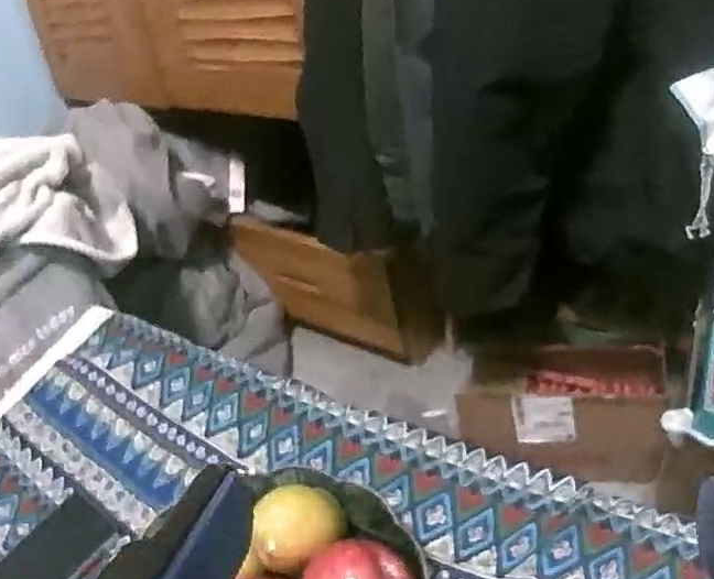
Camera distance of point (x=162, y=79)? Roughly 101.4 centimeters.
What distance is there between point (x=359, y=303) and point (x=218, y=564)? Roughly 95.0 centimeters.
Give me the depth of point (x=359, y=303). Roughly 104.9 centimeters.
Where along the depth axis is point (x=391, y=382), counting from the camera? Roughly 109.2 centimeters.
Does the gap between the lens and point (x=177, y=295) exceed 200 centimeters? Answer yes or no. No.
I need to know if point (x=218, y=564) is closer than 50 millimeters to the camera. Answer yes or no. No.
